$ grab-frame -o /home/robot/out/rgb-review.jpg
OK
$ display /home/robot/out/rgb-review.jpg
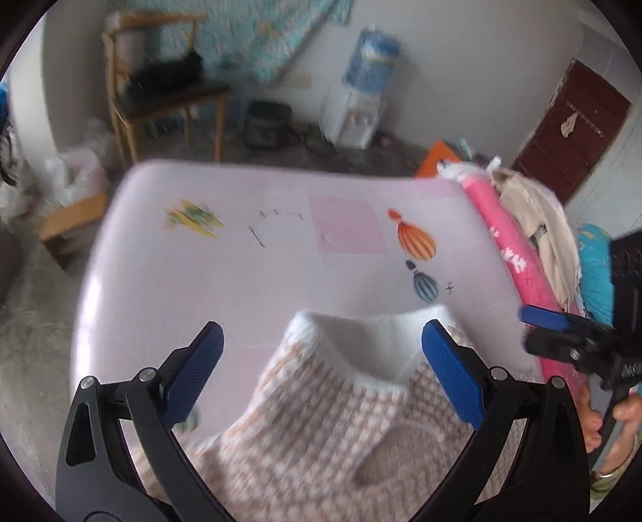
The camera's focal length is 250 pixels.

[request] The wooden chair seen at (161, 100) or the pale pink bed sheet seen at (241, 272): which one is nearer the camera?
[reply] The wooden chair seen at (161, 100) and the pale pink bed sheet seen at (241, 272) differ in depth, and the closer of them is the pale pink bed sheet.
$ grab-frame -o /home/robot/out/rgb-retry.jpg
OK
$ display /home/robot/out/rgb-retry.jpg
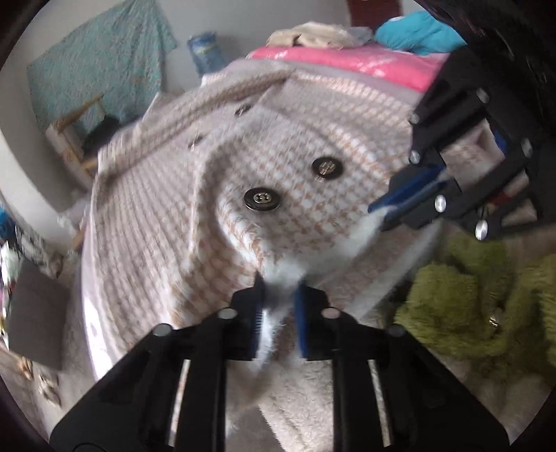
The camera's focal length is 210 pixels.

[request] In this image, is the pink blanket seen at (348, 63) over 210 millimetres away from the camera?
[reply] Yes.
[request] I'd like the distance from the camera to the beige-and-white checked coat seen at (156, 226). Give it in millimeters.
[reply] The beige-and-white checked coat seen at (156, 226) has a depth from the camera of 162 millimetres.
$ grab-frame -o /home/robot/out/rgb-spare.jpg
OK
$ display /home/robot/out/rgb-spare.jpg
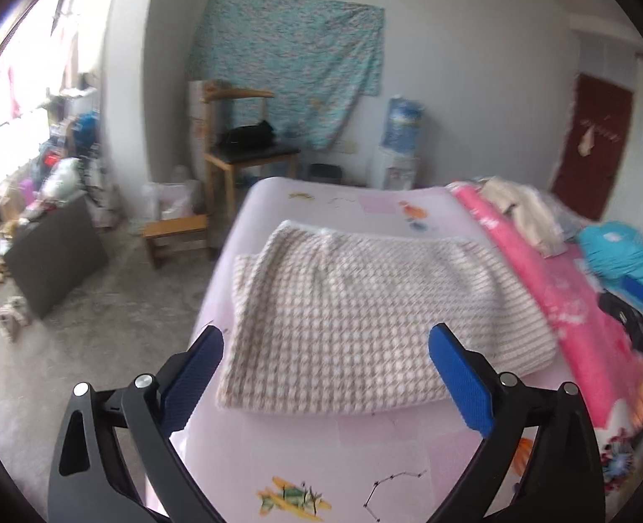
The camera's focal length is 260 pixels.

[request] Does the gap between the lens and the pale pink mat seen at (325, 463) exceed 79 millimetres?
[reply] Yes.
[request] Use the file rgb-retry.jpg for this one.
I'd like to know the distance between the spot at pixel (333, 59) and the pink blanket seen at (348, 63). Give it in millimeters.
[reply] The distance from the spot at pixel (333, 59) to the pink blanket seen at (348, 63) is 52 millimetres.
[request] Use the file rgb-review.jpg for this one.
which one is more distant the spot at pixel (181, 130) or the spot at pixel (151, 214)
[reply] Checking the spot at pixel (181, 130) against the spot at pixel (151, 214), the farther from the camera turns out to be the spot at pixel (181, 130).
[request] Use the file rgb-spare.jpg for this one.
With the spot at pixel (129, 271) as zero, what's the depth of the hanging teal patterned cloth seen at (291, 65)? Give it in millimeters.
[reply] From the camera, the hanging teal patterned cloth seen at (291, 65) is more distant than the spot at pixel (129, 271) by 340 millimetres.
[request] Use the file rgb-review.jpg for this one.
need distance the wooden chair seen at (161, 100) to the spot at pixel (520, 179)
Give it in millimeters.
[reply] Between the wooden chair seen at (161, 100) and the spot at pixel (520, 179), the distance is 981 millimetres.
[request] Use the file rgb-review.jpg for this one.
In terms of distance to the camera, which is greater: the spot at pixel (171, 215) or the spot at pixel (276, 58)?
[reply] Of the spot at pixel (171, 215) and the spot at pixel (276, 58), the one farther from the camera is the spot at pixel (276, 58).
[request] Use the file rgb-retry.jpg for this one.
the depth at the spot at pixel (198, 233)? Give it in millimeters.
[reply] By my estimate, the spot at pixel (198, 233) is 141 millimetres from the camera.
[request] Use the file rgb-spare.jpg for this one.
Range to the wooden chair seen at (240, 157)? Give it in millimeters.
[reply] Looking through the camera, the wooden chair seen at (240, 157) is about 1009 millimetres away.
